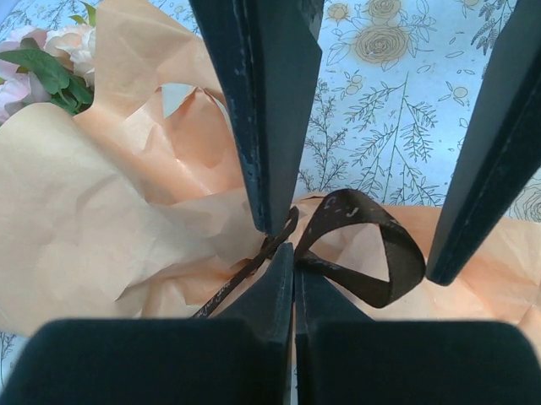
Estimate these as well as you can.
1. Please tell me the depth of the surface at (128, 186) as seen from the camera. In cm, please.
Approximately 16.8 centimetres.
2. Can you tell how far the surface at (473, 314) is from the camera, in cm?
Approximately 15.0 centimetres.
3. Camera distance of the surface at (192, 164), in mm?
Approximately 245 millimetres.
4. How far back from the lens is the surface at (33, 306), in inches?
Approximately 7.4 inches.
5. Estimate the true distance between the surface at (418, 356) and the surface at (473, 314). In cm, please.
Approximately 14.6 centimetres.
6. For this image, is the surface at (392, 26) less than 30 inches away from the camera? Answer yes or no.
Yes.
